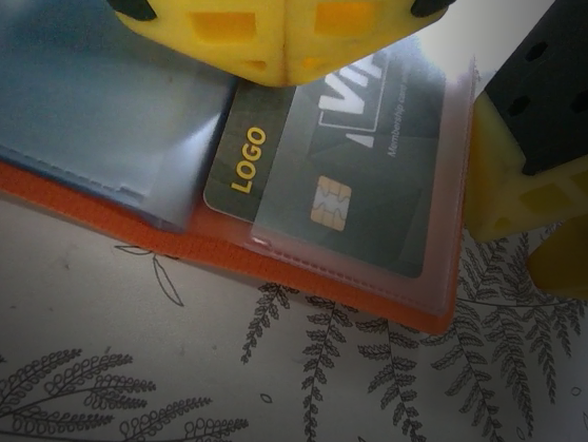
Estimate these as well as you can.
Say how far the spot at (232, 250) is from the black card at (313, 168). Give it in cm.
Approx. 2.5 cm.

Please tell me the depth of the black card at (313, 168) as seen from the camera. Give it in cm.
Approx. 9.0 cm.

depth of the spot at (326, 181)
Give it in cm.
Approx. 9.0 cm.

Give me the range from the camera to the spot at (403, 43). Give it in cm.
Approx. 10.9 cm.

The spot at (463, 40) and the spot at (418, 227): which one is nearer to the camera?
The spot at (418, 227).

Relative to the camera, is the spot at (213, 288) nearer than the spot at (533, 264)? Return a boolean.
True

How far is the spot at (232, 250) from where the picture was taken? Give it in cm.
Approx. 8.3 cm.

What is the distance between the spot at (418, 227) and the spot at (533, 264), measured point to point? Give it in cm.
Approx. 7.6 cm.

